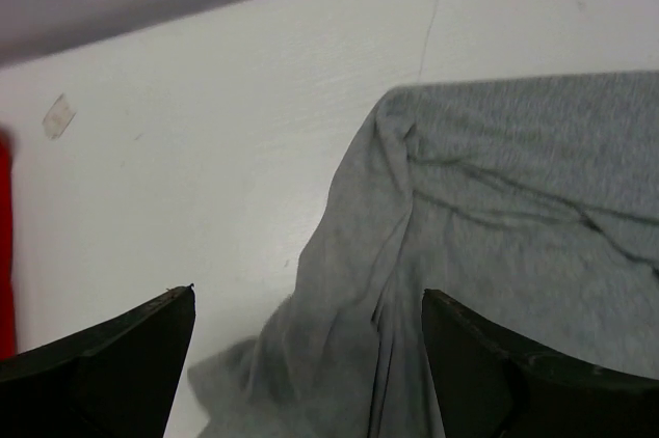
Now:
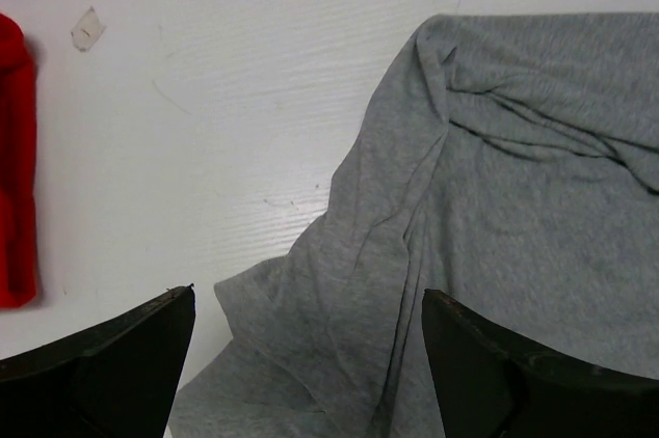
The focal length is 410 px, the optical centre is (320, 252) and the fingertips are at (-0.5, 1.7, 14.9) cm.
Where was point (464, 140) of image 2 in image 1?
[431, 213]
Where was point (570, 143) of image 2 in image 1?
[541, 211]
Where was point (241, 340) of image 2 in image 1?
[217, 425]
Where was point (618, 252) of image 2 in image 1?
[600, 322]
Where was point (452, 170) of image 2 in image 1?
[421, 244]
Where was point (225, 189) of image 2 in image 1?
[195, 271]
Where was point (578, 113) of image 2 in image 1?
[546, 182]
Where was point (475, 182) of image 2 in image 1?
[445, 255]
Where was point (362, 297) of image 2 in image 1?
[334, 382]
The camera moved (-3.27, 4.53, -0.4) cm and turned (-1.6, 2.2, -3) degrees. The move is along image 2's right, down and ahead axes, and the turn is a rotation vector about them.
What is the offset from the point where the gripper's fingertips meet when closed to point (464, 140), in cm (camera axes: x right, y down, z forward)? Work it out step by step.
Same point in image 1: (431, 213)
Lens distortion: small
With the camera's turn undone = (431, 213) rotated by (1.6, -2.2, 3) degrees = (417, 207)
Shift in y = 207 - 140 = 67 px
Pixels from centre = 207 - 252 = -45 px
Depth = (focal length * move down - pixels from centre * move ahead) / shift = (410 * 4.53 - (-45) * (-0.4)) / 67 = (1857.3 - 18) / 67 = 1839.3 / 67 = 27.5 cm
Right of the camera = (x - centre x) * depth / focal length = (464 - 320) * 27.5 / 410 = 9.7 cm
Down from the camera = (y - centre y) * depth / focal length = (140 - 252) * 27.5 / 410 = -7.5 cm
Offset = (right, down, depth) - fingertips = (9.7, -7.5, 27.5) - (-0.5, 1.7, 14.9) = (10.2, -9.2, 12.6) cm
Is that point where the fingertips would close? no
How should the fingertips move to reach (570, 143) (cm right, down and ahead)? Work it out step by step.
Same point in image 1: (541, 211)
Lens distortion: small
With the camera's turn undone = (541, 211) rotated by (1.6, -2.2, 3) degrees = (524, 211)
Shift in y = 211 - 143 = 68 px
Pixels from centre = 211 - 252 = -41 px
Depth = (focal length * move down - pixels from centre * move ahead) / shift = (410 * 4.53 - (-41) * (-0.4)) / 68 = (1857.3 - 16.4) / 68 = 1840.9 / 68 = 27.1 cm
Right of the camera ≈ 16.7 cm
Down from the camera ≈ -7.3 cm
Offset = (right, down, depth) - fingertips = (16.7, -7.3, 27.1) - (-0.5, 1.7, 14.9) = (17.2, -9.0, 12.2) cm
Is that point where the fingertips would close? no
